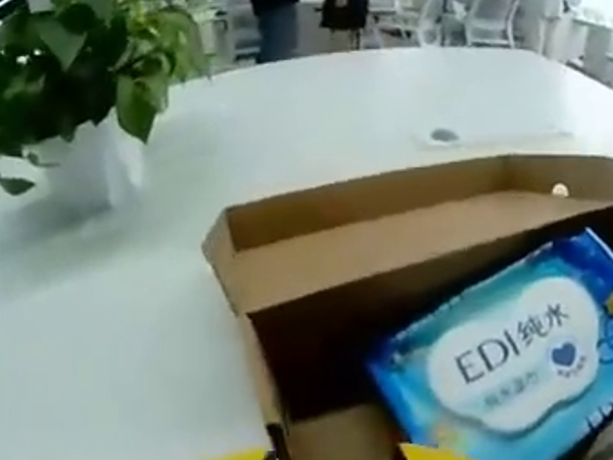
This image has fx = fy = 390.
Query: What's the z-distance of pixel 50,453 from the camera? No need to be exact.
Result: 21 centimetres
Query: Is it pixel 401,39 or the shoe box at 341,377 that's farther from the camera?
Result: Pixel 401,39
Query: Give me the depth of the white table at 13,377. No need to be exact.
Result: 27 centimetres
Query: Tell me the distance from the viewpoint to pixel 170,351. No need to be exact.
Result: 28 centimetres
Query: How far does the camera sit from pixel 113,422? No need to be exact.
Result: 23 centimetres
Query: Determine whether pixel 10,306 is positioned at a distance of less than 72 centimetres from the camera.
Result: Yes
